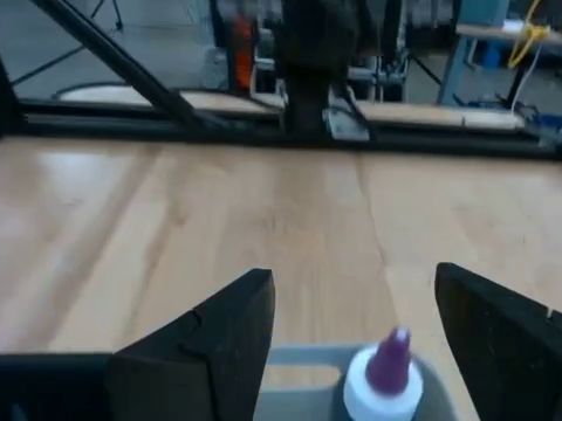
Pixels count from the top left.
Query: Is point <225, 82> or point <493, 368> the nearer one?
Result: point <493, 368>
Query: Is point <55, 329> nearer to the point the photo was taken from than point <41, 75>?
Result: yes
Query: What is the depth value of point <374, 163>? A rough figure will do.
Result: 46 cm
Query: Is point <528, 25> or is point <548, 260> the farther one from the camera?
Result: point <528, 25>
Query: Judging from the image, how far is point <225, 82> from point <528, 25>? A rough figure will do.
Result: 175 cm
